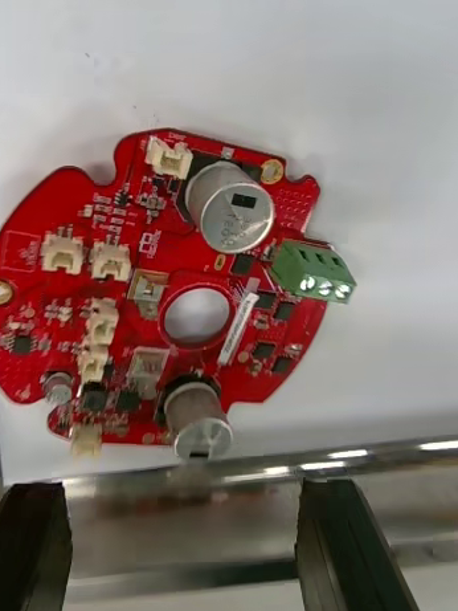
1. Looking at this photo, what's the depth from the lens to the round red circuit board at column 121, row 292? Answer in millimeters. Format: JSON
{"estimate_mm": 125}
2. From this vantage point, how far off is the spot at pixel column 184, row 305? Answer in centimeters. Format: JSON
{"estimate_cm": 13.5}
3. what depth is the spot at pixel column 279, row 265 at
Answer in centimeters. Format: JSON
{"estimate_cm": 13.1}
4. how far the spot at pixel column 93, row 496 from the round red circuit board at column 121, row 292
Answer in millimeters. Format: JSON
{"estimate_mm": 72}
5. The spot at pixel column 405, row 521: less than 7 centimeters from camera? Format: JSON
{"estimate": false}
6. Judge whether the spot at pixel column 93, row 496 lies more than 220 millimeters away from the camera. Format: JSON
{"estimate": false}
